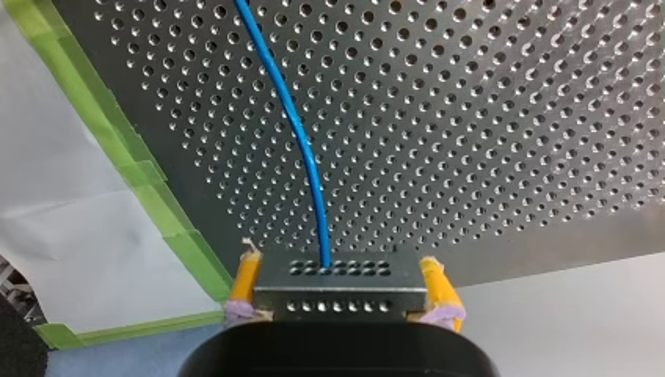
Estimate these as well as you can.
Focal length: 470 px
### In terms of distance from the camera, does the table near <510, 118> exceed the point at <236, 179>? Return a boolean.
false

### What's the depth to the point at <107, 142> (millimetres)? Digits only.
431

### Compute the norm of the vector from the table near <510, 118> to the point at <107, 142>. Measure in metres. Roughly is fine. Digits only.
0.35

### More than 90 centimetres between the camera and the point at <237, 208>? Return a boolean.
false

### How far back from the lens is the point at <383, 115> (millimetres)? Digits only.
384

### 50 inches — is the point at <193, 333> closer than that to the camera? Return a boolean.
true

